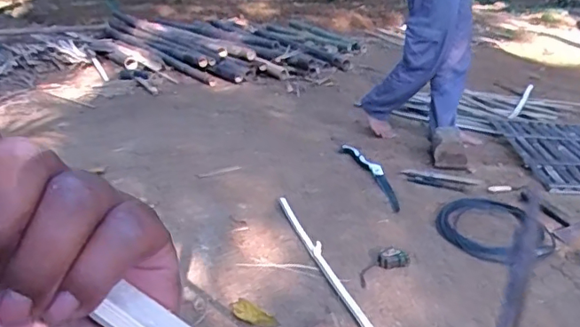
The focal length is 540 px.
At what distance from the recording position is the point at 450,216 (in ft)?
5.972

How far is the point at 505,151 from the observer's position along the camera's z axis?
94.83 inches

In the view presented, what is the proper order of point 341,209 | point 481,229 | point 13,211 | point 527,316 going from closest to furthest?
point 13,211, point 527,316, point 481,229, point 341,209

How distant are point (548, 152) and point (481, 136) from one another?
1.036ft

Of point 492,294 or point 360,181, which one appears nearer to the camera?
point 492,294

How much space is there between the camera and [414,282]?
1508 millimetres

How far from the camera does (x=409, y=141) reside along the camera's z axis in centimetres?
255.4

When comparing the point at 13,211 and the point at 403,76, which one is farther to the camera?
the point at 403,76

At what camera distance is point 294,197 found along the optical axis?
203.7cm

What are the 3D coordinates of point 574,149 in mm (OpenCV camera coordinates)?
(1314, -63, 2412)

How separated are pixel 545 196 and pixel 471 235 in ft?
1.510

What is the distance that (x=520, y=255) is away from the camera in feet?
5.205

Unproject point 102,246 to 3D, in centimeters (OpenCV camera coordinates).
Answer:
(-6.4, 2.9, 19.0)

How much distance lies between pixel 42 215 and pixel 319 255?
1459mm

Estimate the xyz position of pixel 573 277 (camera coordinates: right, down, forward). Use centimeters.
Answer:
(80.9, 32.5, 147.6)

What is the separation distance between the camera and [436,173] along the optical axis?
2082mm

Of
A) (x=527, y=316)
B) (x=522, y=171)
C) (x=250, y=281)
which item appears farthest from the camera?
(x=522, y=171)

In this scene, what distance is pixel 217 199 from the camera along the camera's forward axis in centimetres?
201.6

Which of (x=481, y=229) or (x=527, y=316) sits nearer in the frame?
(x=527, y=316)

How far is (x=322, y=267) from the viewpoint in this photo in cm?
156.4

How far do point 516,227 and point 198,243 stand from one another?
3.420ft

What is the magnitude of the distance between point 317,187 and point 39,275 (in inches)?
75.05

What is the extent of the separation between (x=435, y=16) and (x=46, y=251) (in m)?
2.247
